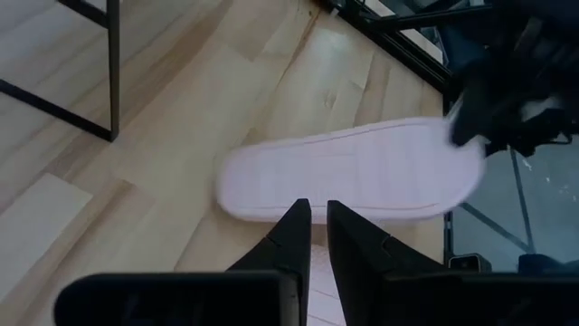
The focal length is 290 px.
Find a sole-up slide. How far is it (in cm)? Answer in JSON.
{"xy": [386, 167], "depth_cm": 28.2}
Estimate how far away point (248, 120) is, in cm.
37.9
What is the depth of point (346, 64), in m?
0.545
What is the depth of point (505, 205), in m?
2.355
